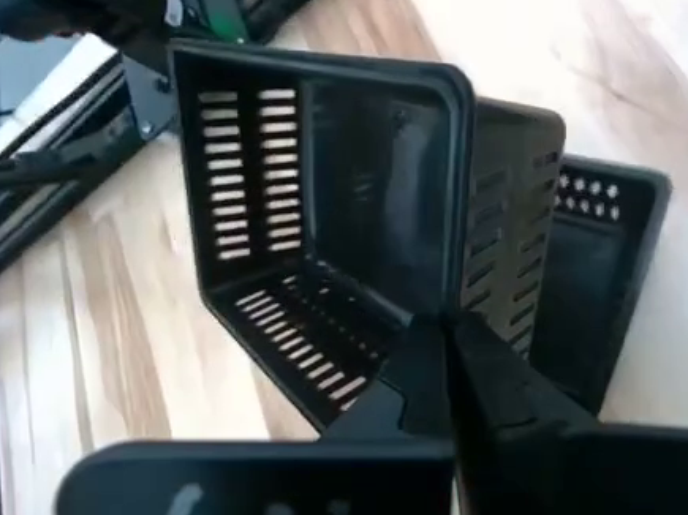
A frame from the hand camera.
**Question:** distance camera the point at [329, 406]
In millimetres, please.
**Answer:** 154

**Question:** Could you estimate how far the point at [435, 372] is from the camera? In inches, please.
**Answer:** 3.0

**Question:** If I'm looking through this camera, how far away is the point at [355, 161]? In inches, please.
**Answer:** 7.7

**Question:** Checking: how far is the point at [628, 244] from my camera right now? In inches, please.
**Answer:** 8.9

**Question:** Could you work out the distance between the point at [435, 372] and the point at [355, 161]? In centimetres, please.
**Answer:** 13.2

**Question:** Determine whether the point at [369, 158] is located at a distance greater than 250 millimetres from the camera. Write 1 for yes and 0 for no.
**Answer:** 0

